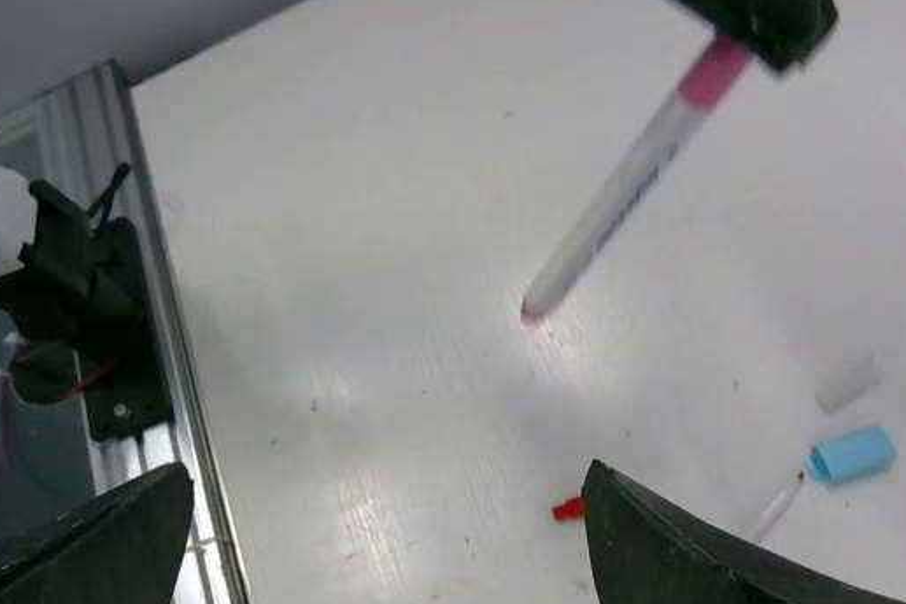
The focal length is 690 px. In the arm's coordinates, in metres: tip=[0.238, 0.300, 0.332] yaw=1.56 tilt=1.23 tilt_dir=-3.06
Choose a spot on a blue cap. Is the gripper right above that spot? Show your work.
Blue cap: at (852, 452)
Spot straight below the gripper: (523, 588)
Offset right in the picture ≈ 0.199 m
Offset up in the picture ≈ 0.073 m
Picture right, in the arm's axes = (cos(yaw), sin(yaw)) = (cos(1.56), sin(1.56)) = (0.011, 1.000)
Picture up, in the arm's axes = (-sin(yaw), cos(yaw)) = (-1.000, 0.011)
Move = offset right × picture right + offset up × picture up = 0.199 × (0.011, 1.000) + 0.073 × (-1.000, 0.011) = (-0.071, 0.200) m
New position = tip + move = (0.238, 0.300) + (-0.071, 0.200) = (0.167, 0.500) m
Distance to move = √((-0.071)² + 0.200²) = 0.212 m
Lined up (within 0.02 m)? 0.212 ≥ 0.02, so no
